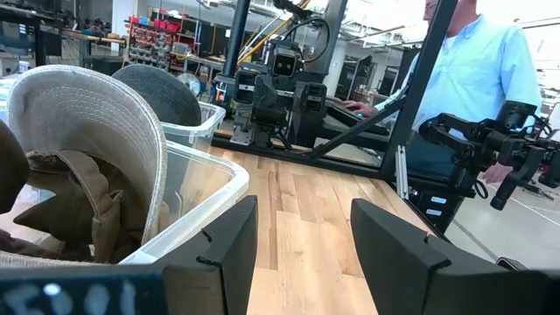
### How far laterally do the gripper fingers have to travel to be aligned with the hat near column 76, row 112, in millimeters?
left 162 millimeters

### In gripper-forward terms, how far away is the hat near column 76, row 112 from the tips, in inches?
4.3 inches

